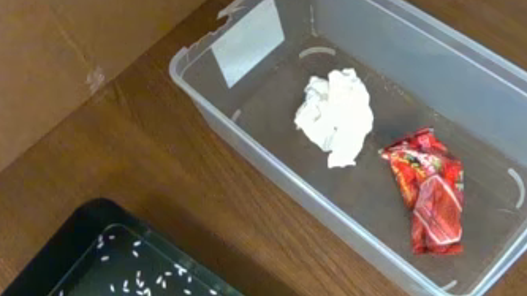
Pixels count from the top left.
Q: How far is the white sticker near (255,37) located from the red wrapper near (426,170)?
A: 21 cm.
Q: Tell me how long the white sticker is, end to end.
A: 8 cm.
